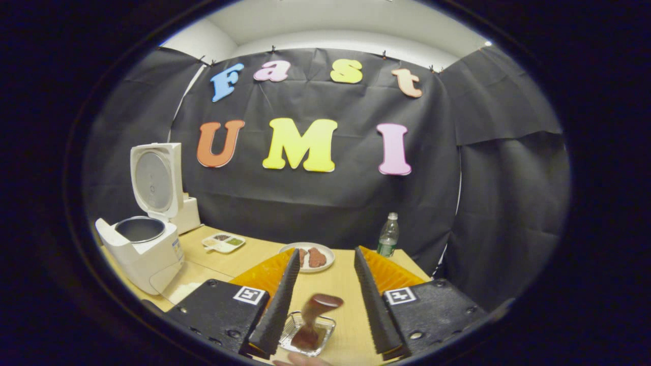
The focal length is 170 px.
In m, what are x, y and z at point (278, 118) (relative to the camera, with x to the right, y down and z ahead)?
(-0.249, -0.404, 0.761)

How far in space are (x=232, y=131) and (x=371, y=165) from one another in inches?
30.02

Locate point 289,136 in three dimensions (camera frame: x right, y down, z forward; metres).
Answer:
(-0.183, -0.278, 0.765)

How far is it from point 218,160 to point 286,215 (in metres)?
0.50

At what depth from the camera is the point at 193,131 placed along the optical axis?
0.71 meters

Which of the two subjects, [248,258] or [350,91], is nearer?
[248,258]

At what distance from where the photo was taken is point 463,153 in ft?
2.21

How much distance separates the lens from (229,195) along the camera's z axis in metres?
0.73

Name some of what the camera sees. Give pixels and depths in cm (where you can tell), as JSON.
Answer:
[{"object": "clear plastic bottle", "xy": [388, 241]}, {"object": "white divided tray", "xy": [223, 242], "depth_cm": 54.5}, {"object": "pale wood-grain table", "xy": [351, 284], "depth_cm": 38.6}, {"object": "round white plate", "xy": [306, 256], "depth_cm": 53.2}, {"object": "small clear mesh chopstick holder", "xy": [308, 327]}]

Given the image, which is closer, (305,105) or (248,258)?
(248,258)

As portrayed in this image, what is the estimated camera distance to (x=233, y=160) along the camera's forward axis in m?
0.74

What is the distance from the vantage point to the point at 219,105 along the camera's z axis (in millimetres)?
731

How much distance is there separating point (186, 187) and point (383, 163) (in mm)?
1107

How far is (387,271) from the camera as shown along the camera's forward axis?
0.290 feet

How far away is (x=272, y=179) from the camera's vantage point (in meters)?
0.75

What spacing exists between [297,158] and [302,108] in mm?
321

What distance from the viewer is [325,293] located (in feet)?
1.11
